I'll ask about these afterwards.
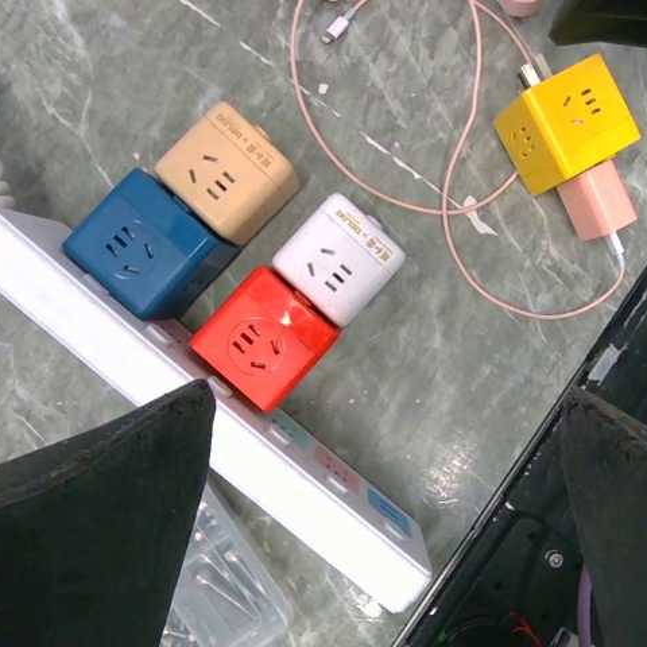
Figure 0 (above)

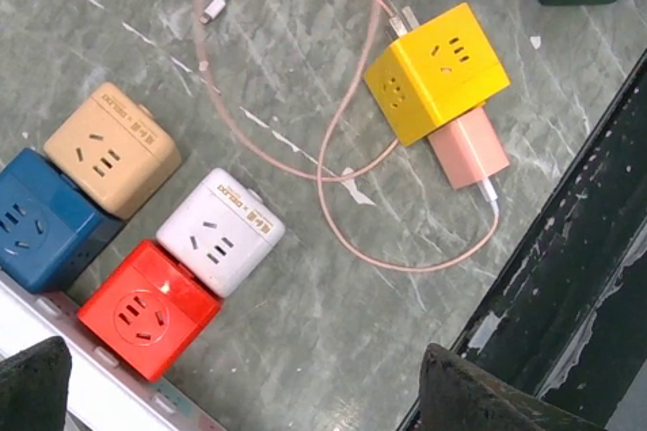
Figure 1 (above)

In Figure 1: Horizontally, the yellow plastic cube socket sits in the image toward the right.
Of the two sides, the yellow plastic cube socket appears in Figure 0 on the right.
